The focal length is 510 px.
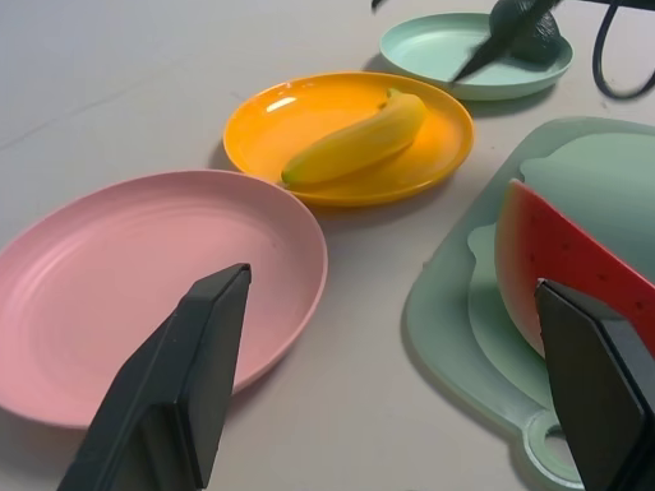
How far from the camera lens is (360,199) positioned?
0.342m

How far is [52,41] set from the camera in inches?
25.49

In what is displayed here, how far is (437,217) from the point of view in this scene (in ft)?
1.142

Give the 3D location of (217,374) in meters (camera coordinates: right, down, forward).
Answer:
(-0.022, 0.026, 0.101)

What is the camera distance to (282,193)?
0.325 metres

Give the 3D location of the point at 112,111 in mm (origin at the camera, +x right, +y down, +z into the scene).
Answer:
(-211, -132, 509)

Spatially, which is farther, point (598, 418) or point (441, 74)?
point (441, 74)

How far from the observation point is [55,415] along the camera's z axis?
236 millimetres

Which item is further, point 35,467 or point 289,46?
point 289,46

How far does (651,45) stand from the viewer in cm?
53.7

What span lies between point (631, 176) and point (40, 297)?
408mm

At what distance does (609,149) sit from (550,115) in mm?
69

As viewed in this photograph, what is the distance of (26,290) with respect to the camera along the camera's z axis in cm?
30.1

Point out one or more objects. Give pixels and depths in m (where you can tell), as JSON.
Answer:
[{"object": "mint green plate", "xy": [428, 49], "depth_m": 0.547}, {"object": "dark avocado", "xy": [536, 33]}]

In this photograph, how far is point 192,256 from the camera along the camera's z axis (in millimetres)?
334

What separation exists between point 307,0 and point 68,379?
616 mm

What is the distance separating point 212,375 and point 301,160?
0.285m

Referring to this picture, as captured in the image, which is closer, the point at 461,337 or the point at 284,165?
the point at 461,337
